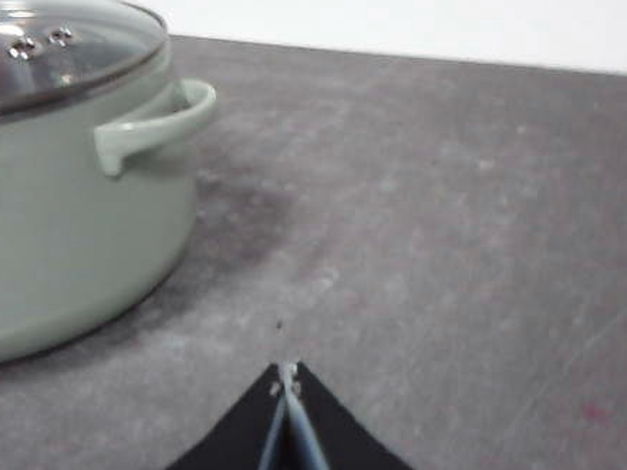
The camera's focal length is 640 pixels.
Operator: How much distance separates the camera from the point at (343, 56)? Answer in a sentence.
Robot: It's 0.778m away.
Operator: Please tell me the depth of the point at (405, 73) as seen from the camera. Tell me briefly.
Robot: 0.718m from the camera.
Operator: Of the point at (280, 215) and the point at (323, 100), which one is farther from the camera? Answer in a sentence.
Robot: The farther one is the point at (323, 100).
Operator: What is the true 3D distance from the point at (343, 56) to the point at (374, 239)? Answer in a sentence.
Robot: They're about 0.413m apart.
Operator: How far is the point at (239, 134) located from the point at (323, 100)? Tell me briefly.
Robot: Around 0.114m, point to point.
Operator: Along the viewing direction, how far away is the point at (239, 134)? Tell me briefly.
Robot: Roughly 0.581m from the viewpoint.
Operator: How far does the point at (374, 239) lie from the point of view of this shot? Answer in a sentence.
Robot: That's 0.426m.
